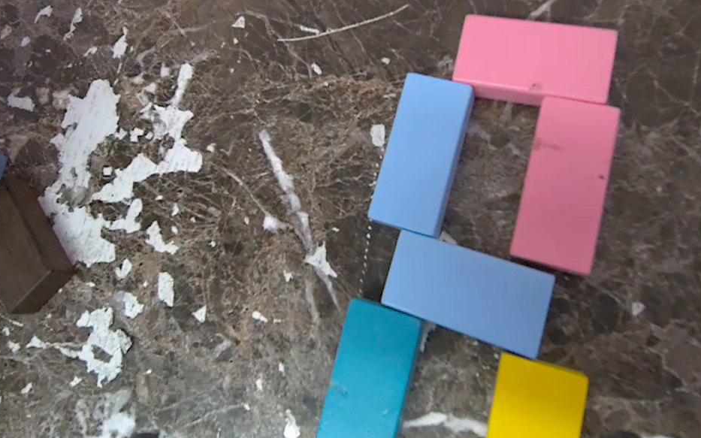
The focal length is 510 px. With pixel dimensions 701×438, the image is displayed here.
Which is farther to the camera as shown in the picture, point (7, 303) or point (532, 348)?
point (7, 303)

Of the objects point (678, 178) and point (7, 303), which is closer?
point (678, 178)

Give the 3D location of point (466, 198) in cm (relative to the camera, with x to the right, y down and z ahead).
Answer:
(4.9, -0.9, 21.1)

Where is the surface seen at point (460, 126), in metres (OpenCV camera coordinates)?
(0.045, -0.035, 0.201)

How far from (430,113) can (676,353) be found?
0.124 m

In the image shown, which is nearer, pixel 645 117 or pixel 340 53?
pixel 645 117

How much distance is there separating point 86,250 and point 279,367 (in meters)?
0.118

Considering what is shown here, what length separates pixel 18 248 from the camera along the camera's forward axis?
0.258m

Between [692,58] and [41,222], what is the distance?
0.309m

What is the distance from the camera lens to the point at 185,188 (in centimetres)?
25.2

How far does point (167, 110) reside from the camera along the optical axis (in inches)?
10.32

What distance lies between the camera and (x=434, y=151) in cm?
20.3

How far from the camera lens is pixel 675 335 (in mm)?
183

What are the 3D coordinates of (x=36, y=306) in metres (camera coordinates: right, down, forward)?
(-0.154, 0.039, 0.264)

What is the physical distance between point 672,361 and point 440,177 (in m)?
0.105

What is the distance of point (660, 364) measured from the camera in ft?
0.602

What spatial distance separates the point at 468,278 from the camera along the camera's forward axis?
0.193m

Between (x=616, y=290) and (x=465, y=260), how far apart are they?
0.059 metres

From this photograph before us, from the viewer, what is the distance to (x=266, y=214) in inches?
9.36

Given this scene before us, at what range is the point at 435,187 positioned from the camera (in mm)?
201

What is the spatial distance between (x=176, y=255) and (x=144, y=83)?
8.8 cm

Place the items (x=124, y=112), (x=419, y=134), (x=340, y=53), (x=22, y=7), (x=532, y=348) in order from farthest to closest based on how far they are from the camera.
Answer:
(x=22, y=7) > (x=124, y=112) > (x=340, y=53) > (x=419, y=134) > (x=532, y=348)

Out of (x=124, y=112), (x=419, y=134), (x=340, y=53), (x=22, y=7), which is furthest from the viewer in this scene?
(x=22, y=7)
